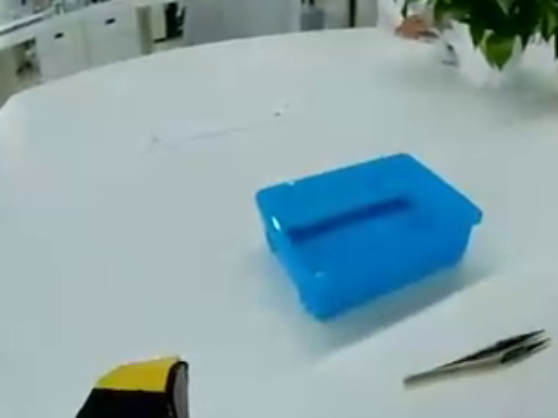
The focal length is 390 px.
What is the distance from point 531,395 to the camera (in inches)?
8.38

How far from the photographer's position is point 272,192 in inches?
13.92

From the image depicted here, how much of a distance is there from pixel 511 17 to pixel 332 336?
24.86 inches

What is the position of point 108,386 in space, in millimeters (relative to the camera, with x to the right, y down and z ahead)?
(-48, 45, 87)

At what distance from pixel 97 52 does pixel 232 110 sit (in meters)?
2.057

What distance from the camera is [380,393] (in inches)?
9.59

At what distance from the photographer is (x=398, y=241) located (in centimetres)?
35.7

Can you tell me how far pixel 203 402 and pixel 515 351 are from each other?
0.786ft

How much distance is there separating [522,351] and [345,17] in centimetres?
367.8

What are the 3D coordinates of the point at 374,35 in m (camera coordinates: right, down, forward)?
(0.259, -0.509, 1.024)

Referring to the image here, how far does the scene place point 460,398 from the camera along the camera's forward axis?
0.227 m

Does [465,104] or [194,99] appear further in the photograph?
[194,99]

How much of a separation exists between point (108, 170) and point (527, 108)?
73.0 centimetres

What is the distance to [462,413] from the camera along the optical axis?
0.218 meters

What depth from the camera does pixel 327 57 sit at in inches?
33.25

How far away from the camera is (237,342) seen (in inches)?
11.56

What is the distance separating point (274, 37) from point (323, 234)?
2.719 ft

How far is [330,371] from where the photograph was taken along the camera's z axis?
0.264 m

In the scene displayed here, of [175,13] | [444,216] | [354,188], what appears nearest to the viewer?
[444,216]

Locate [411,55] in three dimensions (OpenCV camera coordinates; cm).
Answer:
(30.9, -37.7, 84.8)

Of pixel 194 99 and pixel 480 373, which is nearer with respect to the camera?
pixel 480 373

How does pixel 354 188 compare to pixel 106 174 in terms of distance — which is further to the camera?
pixel 106 174

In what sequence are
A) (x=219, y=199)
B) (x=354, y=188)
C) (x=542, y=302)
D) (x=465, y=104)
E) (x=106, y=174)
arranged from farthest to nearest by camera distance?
1. (x=465, y=104)
2. (x=106, y=174)
3. (x=219, y=199)
4. (x=354, y=188)
5. (x=542, y=302)
